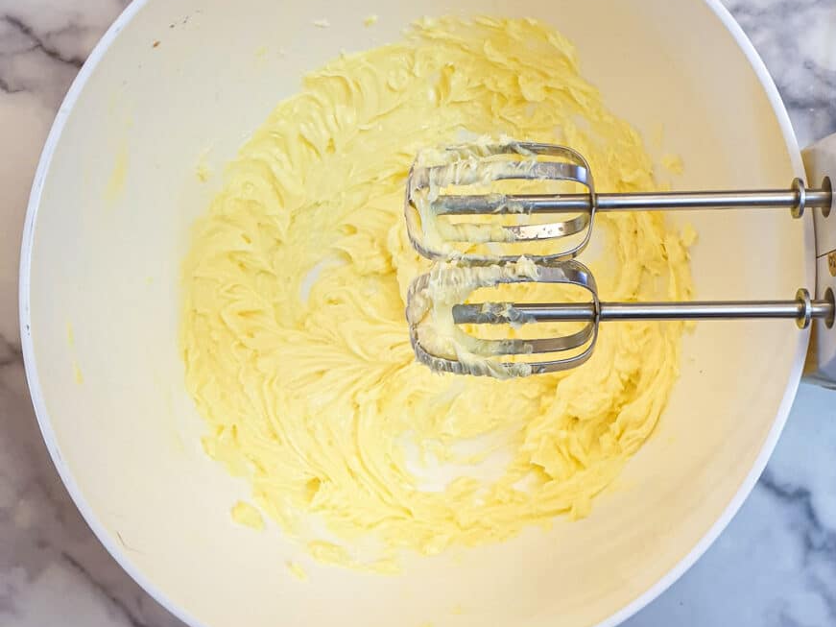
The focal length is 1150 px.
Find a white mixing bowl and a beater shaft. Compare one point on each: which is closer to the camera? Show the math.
White mixing bowl: pixel (221, 97), depth ≈ 50.6 cm
Beater shaft: pixel (633, 202), depth ≈ 41.9 cm
Depths: 41.9 < 50.6
Closer: beater shaft
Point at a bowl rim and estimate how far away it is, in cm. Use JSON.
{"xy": [89, 70], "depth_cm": 44.7}
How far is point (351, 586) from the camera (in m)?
0.491
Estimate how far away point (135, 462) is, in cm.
47.5
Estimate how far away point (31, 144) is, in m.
0.513
